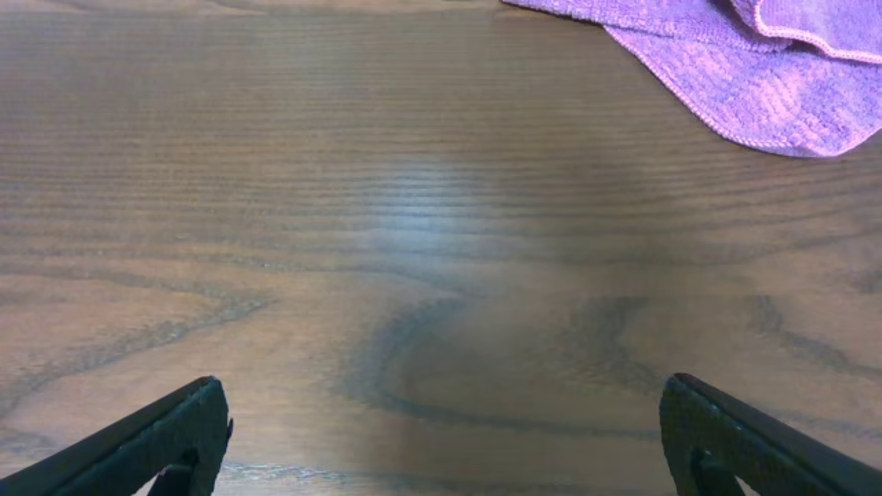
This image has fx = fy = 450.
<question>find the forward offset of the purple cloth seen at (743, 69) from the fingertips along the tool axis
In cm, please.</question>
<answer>18.8</answer>
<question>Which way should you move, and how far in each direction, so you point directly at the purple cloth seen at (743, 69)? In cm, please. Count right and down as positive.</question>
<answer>(+16.5, -5.9)</answer>
